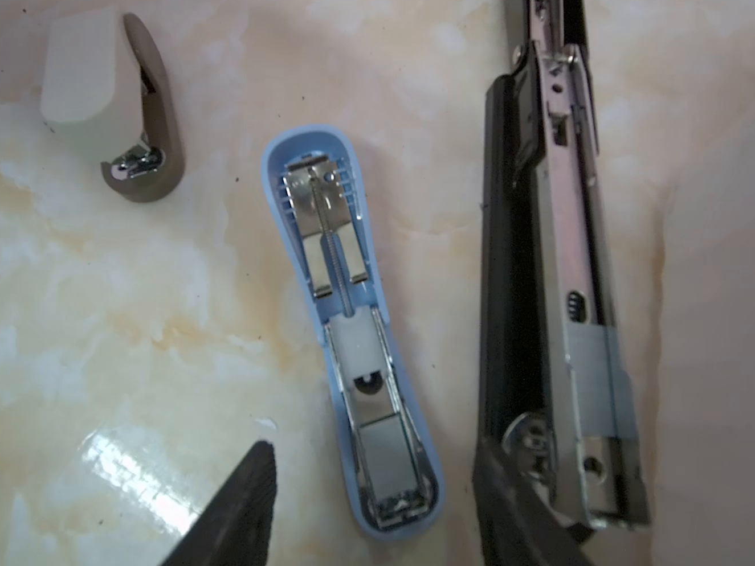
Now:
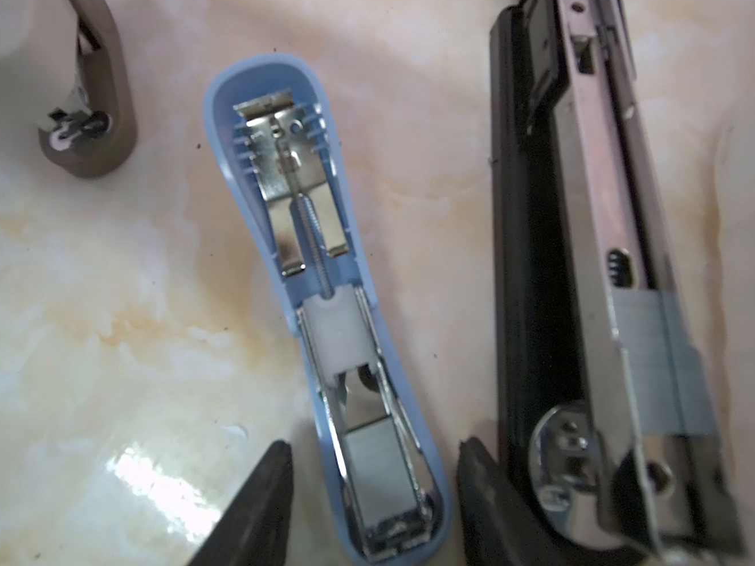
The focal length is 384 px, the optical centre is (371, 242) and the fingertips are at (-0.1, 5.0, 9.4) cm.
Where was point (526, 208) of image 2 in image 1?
[509, 249]
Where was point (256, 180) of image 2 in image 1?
[294, 218]
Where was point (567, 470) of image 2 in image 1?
[532, 466]
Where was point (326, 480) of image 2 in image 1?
[343, 465]
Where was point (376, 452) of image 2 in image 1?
[385, 443]
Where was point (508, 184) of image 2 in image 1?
[495, 227]
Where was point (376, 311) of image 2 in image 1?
[388, 329]
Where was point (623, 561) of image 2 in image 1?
[580, 534]
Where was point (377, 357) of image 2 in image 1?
[388, 366]
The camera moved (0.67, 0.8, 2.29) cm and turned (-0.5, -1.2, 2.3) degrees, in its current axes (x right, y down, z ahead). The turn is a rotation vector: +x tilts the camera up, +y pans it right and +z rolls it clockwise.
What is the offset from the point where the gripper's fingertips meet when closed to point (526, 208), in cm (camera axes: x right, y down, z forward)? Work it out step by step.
Match in image 1: (509, 249)
Lens distortion: small, but non-square pixels can throw off triangulation
Depth by eye ≈ 10.9 cm
Right of the camera = (x − centre x) × depth / focal length = (526 − 371) × 10.9 / 384 = 4.4 cm
Down from the camera = (y − centre y) × depth / focal length = (208 − 242) × 10.9 / 384 = -1.0 cm
Offset = (right, down, depth) − fingertips = (4.4, -1.0, 10.9) − (-0.1, 5.0, 9.4) = (4.5, -6.0, 1.5) cm
Would closing now pinch that exact spot? no
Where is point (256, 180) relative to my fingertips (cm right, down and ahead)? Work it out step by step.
Match in image 1: (294, 218)
Lens distortion: small
Without the rotation = (294, 218) rotated by (0.5, 1.2, -2.3) degrees = (301, 218)
Parallax in x = 301 − 256 = 45 px
Pixels from centre = 301 − 371 = -70 px
Depth = (focal length × move right − pixels from centre × move ahead) / parallax = (384 × 0.67 − (-70) × 2.29) / 45 = (257.28 − (-160.3)) / 45 = 417.58 / 45 = 9.3 cm
Right of the camera = (x − centre x) × depth / focal length = (256 − 371) × 9.3 / 384 = -2.8 cm
Down from the camera = (y − centre y) × depth / focal length = (180 − 242) × 9.3 / 384 = -1.5 cm
Offset = (right, down, depth) − fingertips = (-2.8, -1.5, 9.3) − (-0.1, 5.0, 9.4) = (-2.7, -6.5, -0.1) cm
Would closing now pinch that exact spot? no
